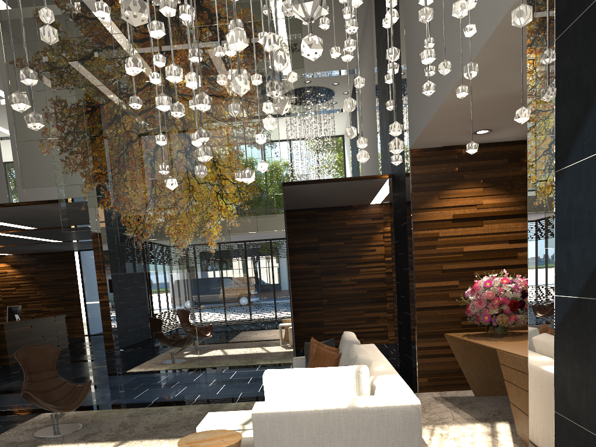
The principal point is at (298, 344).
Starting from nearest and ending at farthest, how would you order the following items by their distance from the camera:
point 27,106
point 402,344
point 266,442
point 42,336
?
point 27,106, point 266,442, point 402,344, point 42,336

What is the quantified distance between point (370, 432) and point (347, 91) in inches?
217

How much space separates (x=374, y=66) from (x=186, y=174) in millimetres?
2997

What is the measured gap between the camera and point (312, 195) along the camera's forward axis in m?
8.40

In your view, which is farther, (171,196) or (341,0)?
(171,196)

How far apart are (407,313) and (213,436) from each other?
12.8 ft

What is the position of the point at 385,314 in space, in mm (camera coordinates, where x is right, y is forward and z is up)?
(1760, 10151, 608)

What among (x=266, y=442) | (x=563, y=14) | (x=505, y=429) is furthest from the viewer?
(x=505, y=429)

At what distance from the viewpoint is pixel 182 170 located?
6184mm

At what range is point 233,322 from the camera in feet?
24.1

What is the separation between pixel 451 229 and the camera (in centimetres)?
571

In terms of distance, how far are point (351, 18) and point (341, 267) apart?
886 cm

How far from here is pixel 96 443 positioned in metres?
4.85

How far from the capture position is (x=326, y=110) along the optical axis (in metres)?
6.89

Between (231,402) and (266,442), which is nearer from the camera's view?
(266,442)

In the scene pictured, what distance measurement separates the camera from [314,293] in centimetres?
1015

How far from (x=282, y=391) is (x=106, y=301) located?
16.5ft

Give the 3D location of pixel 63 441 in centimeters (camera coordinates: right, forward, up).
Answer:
(-232, 498, -97)

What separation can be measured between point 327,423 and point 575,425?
133cm

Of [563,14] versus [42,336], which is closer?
[563,14]

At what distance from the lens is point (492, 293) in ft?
15.9

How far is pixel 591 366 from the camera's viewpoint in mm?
2065

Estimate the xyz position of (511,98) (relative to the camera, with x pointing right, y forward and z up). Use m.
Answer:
(1.75, 4.11, 2.01)
